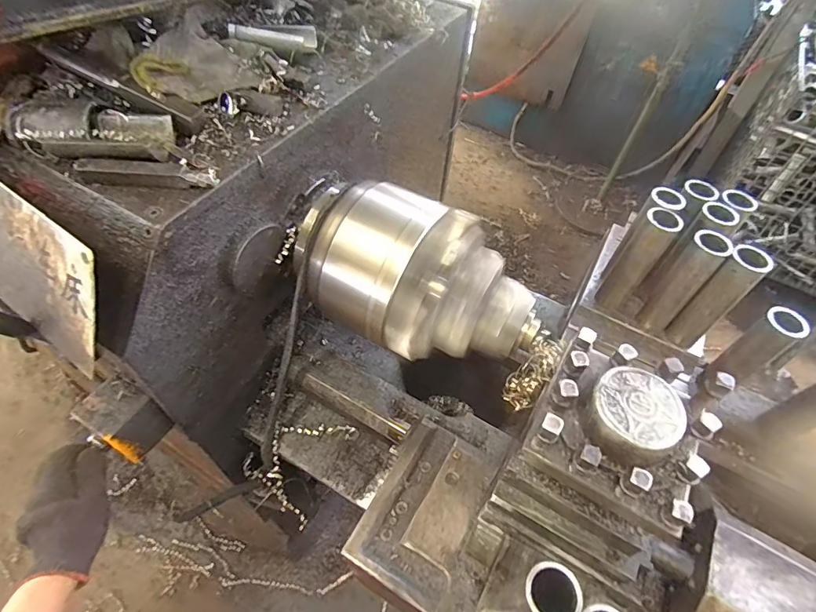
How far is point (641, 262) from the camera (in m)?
0.62
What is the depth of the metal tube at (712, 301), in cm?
62.0
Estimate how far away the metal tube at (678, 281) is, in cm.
63.1
